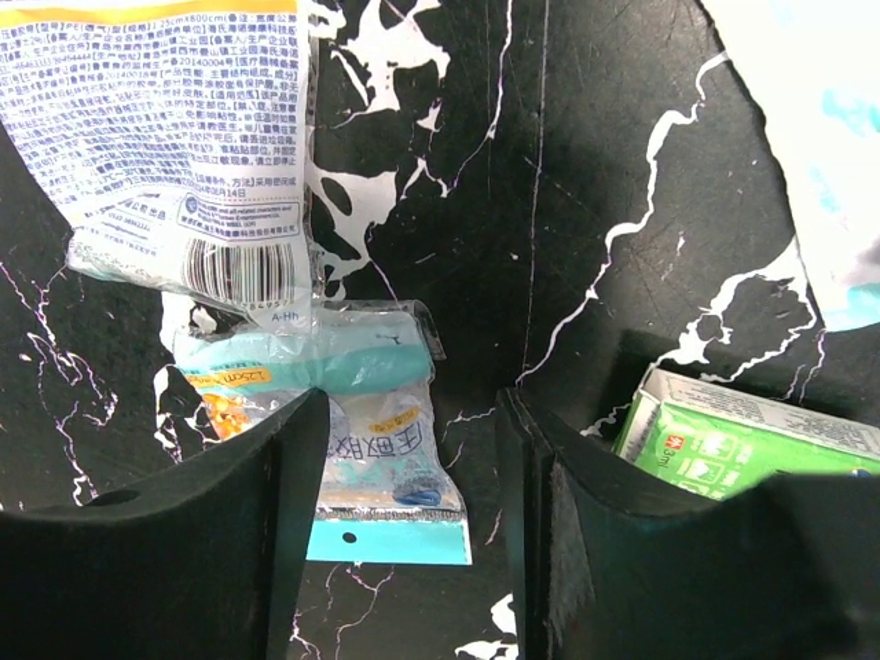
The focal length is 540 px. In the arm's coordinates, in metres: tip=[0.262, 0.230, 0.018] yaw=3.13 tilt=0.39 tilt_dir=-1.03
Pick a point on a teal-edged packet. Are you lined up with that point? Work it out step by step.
Teal-edged packet: pixel (378, 428)
Spot straight below the gripper: (411, 395)
Error right in the picture ≈ -0.008 m
Error up in the picture ≈ -0.009 m
Picture right, in the arm's axes = (cos(yaw), sin(yaw)) = (cos(3.13), sin(3.13)) = (-1.000, 0.012)
Picture up, in the arm's axes = (-sin(yaw), cos(yaw)) = (-0.012, -1.000)
Move = error right × picture right + error up × picture up = -0.008 × (-1.000, 0.012) + (-0.009) × (-0.012, -1.000) = (0.008, 0.009) m
New position = tip + move = (0.262, 0.230) + (0.008, 0.009) = (0.270, 0.239) m
Length of the move = √(0.008² + 0.009²) = 0.012 m
Lined up (within 0.02 m)? 0.012 < 0.02, so yes
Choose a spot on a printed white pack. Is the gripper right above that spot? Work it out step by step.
Printed white pack: pixel (180, 138)
Spot straight below the gripper: (411, 395)
Error right in the picture ≈ -0.046 m
Error up in the picture ≈ 0.067 m
Picture right, in the arm's axes = (cos(yaw), sin(yaw)) = (cos(3.13), sin(3.13)) = (-1.000, 0.012)
Picture up, in the arm's axes = (-sin(yaw), cos(yaw)) = (-0.012, -1.000)
Move = error right × picture right + error up × picture up = -0.046 × (-1.000, 0.012) + 0.067 × (-0.012, -1.000) = (0.045, -0.068) m
New position = tip + move = (0.262, 0.230) + (0.045, -0.068) = (0.307, 0.162) m
Length of the move = √(0.045² + (-0.068)²) = 0.082 m
Lined up (within 0.02 m)? 0.082 ≥ 0.02, so no
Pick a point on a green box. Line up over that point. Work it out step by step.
Green box: pixel (743, 440)
Spot straight below the gripper: (411, 395)
Error right in the picture ≈ 0.081 m
Error up in the picture ≈ 0.010 m (as if seen from straight overhead; perspective puts the point's pixel below the landing spot)
Picture right, in the arm's axes = (cos(yaw), sin(yaw)) = (cos(3.13), sin(3.13)) = (-1.000, 0.012)
Picture up, in the arm's axes = (-sin(yaw), cos(yaw)) = (-0.012, -1.000)
Move = error right × picture right + error up × picture up = 0.081 × (-1.000, 0.012) + 0.010 × (-0.012, -1.000) = (-0.081, -0.009) m
New position = tip + move = (0.262, 0.230) + (-0.081, -0.009) = (0.181, 0.221) m
Length of the move = √((-0.081)² + (-0.009)²) = 0.081 m
Already lined up (within 0.02 m)? 0.081 ≥ 0.02, so no
